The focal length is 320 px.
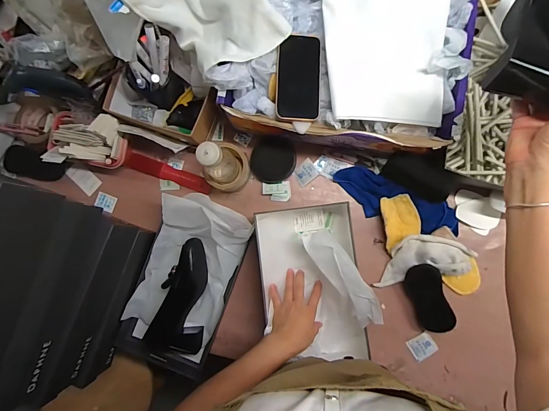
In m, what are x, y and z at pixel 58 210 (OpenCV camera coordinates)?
(-0.263, 0.006, 0.382)

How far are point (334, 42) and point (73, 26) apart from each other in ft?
1.491

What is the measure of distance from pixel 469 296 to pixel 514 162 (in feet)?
1.184

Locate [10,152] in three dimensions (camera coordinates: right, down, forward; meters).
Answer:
(-0.581, -0.117, 0.689)

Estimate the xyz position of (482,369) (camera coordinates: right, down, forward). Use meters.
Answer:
(0.395, 0.310, 0.608)

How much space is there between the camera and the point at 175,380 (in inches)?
31.24

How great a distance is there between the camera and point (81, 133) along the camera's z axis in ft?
2.036

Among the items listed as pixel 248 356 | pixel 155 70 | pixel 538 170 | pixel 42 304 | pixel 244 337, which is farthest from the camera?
pixel 244 337

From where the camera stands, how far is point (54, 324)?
17.52 inches

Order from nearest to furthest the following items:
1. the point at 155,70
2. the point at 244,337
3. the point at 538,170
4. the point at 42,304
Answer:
the point at 538,170 < the point at 42,304 < the point at 155,70 < the point at 244,337

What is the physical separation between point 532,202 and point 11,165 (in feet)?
3.064

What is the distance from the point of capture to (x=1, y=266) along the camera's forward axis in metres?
0.333

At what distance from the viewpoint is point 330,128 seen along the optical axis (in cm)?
54.3

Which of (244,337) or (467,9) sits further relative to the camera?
(244,337)

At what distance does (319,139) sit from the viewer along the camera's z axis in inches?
24.37

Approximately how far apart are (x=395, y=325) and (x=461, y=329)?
127mm

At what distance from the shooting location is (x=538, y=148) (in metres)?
0.357

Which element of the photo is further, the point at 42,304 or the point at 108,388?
the point at 108,388

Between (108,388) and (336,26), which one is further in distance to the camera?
(108,388)

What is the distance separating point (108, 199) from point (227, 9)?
0.459 metres

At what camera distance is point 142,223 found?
0.808 metres

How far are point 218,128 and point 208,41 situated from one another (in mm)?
177

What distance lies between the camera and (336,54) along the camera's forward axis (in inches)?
20.64
